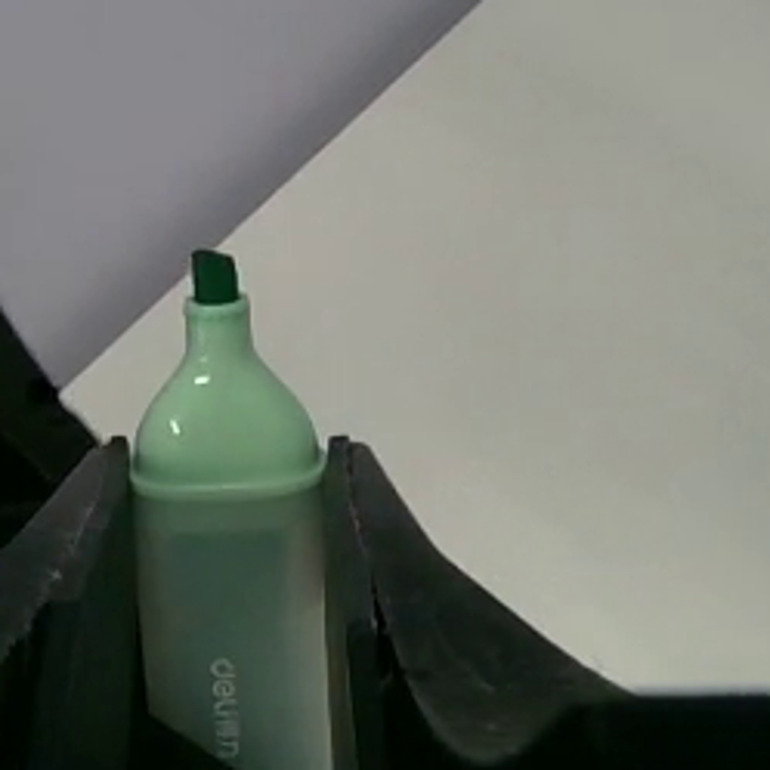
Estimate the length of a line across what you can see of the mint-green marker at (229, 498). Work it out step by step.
Actual size: about 6.0 cm
Edges: (222, 254), (237, 767)
Size in the image = sqrt((237 - 222)^2 + (767 - 254)^2) = 513 px
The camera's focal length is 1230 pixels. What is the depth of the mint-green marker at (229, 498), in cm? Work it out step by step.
Distance = focal length * actual size / size in the image = 1230 * 6.0 / 513 = 14.4 cm
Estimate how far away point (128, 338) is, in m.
0.635
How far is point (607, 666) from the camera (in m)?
0.410
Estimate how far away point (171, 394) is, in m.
0.140
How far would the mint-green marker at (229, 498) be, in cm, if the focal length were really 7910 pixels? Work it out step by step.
Distance = focal length * actual size / size in the image = 7910 * 6.0 / 513 = 92.5 cm
